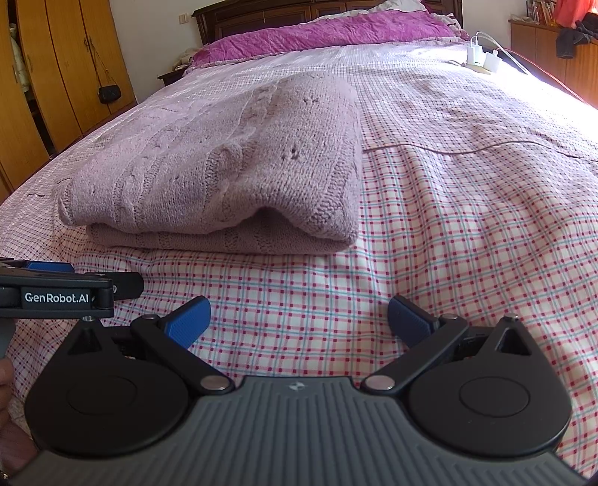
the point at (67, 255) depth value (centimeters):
20.5
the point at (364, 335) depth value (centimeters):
14.3
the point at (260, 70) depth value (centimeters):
78.7
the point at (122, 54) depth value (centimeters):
193.7
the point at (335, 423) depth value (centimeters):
4.7
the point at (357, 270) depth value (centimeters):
16.3
